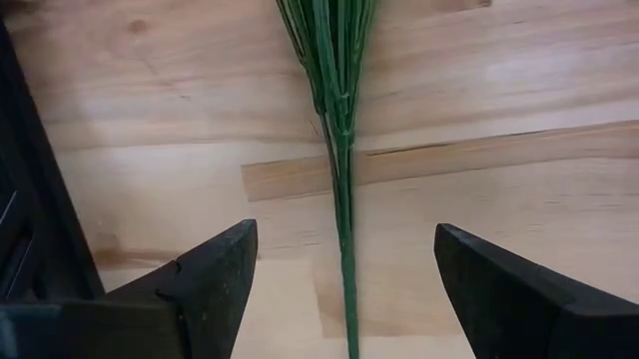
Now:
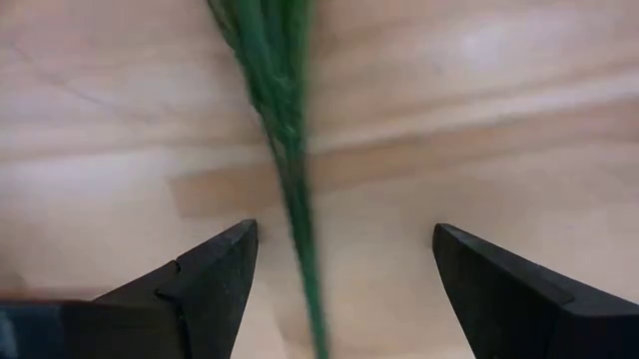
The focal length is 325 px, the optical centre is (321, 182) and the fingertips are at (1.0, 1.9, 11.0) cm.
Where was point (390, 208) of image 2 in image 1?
[420, 201]
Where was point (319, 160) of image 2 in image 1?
[365, 157]
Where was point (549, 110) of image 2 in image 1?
[557, 128]
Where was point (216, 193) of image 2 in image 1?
[279, 181]
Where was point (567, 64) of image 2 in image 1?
[575, 91]
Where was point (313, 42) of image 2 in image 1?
[367, 66]
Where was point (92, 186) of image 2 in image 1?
[182, 170]
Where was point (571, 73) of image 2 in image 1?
[578, 98]
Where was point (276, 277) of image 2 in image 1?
[320, 251]
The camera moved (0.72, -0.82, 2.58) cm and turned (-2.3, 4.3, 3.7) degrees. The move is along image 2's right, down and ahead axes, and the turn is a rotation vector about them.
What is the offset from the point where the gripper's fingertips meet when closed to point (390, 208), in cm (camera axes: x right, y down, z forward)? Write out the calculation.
Match in image 1: (420, 201)
Lens distortion: small
With the camera's turn undone = (420, 201) rotated by (2.3, -4.3, -3.7) degrees = (394, 182)
Parallax in y = 182 − 208 = -26 px
Pixels from centre = 182 − 182 = 0 px
Depth = (focal length × move down − pixels from centre × move ahead) ÷ parallax = (325 × (-0.82) − 0 × 2.58) ÷ (-26) = (-266.5 − 0) ÷ (-26) = -266.5 ÷ (-26) = 10.2 cm
Right of the camera = (x − centre x) × depth ÷ focal length = (390 − 321) × 10.2 ÷ 325 = 2.2 cm
Down from the camera = (y − centre y) × depth ÷ focal length = (208 − 182) × 10.2 ÷ 325 = 0.8 cm
Offset = (right, down, depth) − fingertips = (2.2, 0.8, 10.2) − (1.0, 1.9, 11.0) = (1.2, -1.1, -0.8) cm
Between the fingers? maybe
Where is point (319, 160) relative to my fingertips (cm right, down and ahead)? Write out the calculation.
Match in image 1: (365, 157)
Lens distortion: small
With the camera's turn undone = (365, 157) rotated by (2.3, -4.3, -3.7) degrees = (338, 142)
Parallax in x = 338 − 319 = 19 px
Pixels from centre = 338 − 321 = 17 px
Depth = (focal length × move right − pixels from centre × move ahead) ÷ parallax = (325 × 0.72 − 17 × 2.58) ÷ 19 = (234 − 43.86) ÷ 19 = 190.14 ÷ 19 = 10.0 cm
Right of the camera = (x − centre x) × depth ÷ focal length = (319 − 321) × 10.0 ÷ 325 = -0.1 cm
Down from the camera = (y − centre y) × depth ÷ focal length = (160 − 182) × 10.0 ÷ 325 = -0.7 cm
Offset = (right, down, depth) − fingertips = (-0.1, -0.7, 10.0) − (1.0, 1.9, 11.0) = (-1.1, -2.6, -1.0) cm
Between the fingers? no
